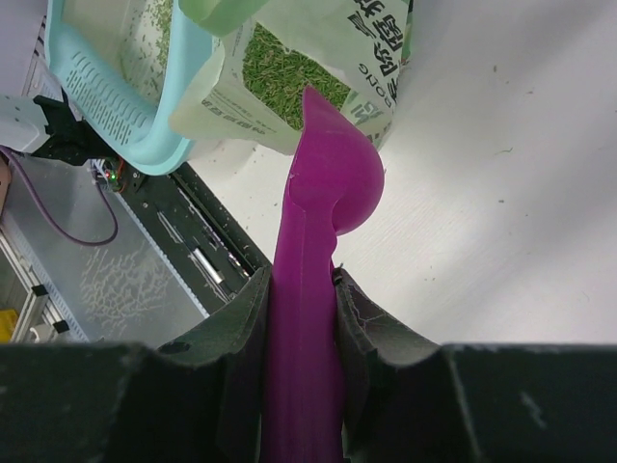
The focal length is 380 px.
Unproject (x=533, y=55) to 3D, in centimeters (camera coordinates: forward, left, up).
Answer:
(35.3, -21.3, 16.8)

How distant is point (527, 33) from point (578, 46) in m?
0.04

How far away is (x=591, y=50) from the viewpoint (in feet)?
1.09

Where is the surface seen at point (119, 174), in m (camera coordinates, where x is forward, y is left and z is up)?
(0.669, 0.339, 0.105)

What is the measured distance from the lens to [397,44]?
0.27 metres

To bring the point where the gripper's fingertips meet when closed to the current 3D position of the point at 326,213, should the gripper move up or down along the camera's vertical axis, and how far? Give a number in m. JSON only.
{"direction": "up", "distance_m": 0.024}

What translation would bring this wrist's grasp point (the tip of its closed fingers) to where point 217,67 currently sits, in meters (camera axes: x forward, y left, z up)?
(0.090, 0.056, 0.123)

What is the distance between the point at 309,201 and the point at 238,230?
1.413 feet

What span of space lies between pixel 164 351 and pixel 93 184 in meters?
0.78

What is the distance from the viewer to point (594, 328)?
36.1 centimetres

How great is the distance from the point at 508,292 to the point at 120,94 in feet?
1.79

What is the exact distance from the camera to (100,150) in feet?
2.03

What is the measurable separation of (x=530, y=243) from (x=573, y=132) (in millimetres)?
111

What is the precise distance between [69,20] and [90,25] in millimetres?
29

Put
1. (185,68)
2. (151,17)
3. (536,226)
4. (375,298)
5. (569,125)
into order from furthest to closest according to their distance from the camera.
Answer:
1. (151,17)
2. (375,298)
3. (185,68)
4. (536,226)
5. (569,125)

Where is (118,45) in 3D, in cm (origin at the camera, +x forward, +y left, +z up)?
(61.5, 31.4, 30.9)

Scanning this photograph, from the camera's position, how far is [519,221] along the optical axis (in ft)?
1.25

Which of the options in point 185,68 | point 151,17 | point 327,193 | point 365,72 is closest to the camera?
point 327,193

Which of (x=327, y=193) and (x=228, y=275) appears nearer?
(x=327, y=193)

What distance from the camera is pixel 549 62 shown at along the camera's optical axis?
0.35 metres

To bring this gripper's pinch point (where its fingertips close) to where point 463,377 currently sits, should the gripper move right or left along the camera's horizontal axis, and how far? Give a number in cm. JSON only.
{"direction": "right", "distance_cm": 1.6}

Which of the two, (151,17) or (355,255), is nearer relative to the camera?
(355,255)

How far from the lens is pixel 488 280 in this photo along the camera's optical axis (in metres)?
0.40

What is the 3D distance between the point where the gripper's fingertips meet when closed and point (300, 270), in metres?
0.03

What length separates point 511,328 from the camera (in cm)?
39.8

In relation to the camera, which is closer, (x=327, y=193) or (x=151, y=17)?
(x=327, y=193)

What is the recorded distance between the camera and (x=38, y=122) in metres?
0.52
